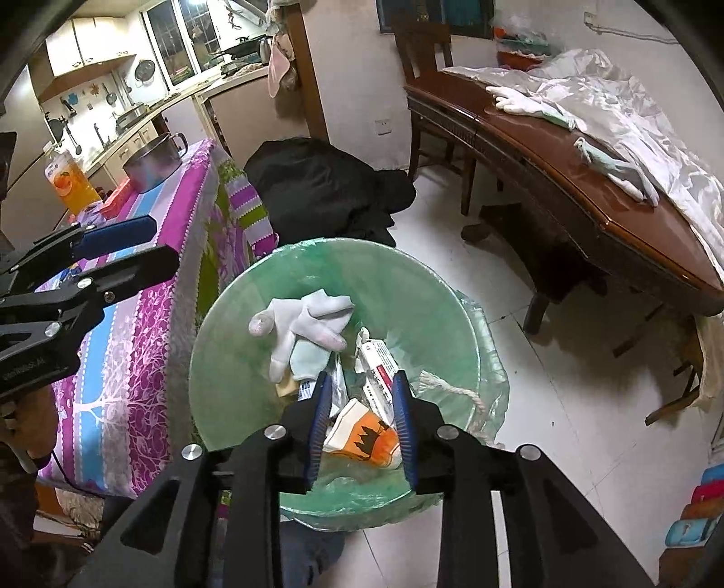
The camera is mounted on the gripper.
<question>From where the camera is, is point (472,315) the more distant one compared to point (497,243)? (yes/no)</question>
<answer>no</answer>
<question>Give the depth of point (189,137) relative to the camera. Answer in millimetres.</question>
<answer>I'd estimate 2077 mm.</answer>
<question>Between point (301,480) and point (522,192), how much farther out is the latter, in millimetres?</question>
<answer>Just about 301 mm.</answer>
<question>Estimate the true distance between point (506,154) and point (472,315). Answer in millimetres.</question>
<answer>About 324 mm apart.</answer>
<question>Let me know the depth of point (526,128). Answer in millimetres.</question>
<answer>That's 347 mm.</answer>
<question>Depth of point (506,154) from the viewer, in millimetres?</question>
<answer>357 mm or so.</answer>
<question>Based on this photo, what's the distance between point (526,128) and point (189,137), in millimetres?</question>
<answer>Roughly 3083 mm in a straight line.</answer>
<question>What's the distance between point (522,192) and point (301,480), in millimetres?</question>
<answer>They're about 470 mm apart.</answer>
